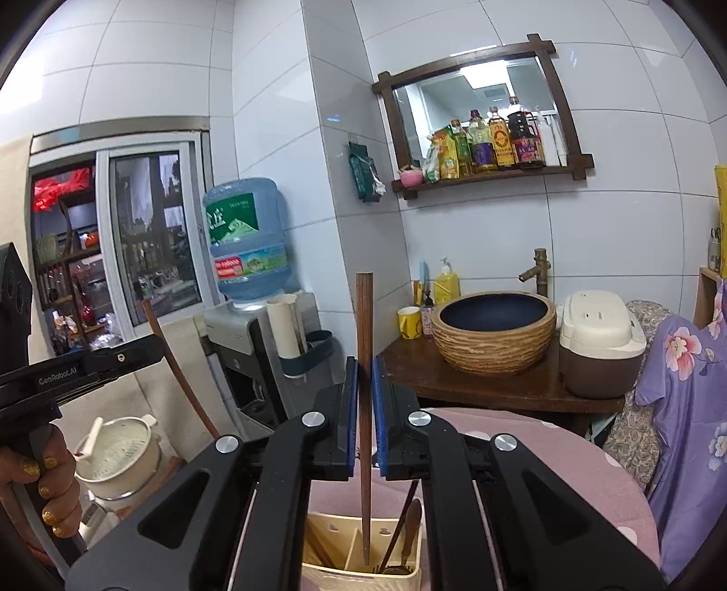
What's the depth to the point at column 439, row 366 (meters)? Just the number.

0.796

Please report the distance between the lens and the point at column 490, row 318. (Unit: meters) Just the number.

0.875

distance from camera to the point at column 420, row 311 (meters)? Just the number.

1.022

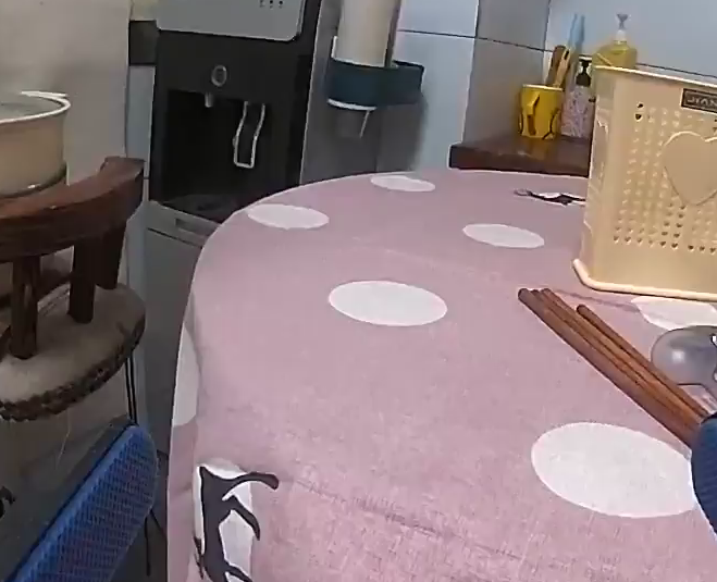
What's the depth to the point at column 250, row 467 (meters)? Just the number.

0.261

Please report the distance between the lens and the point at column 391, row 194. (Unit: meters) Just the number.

0.674

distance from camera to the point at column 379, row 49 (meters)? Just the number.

0.938

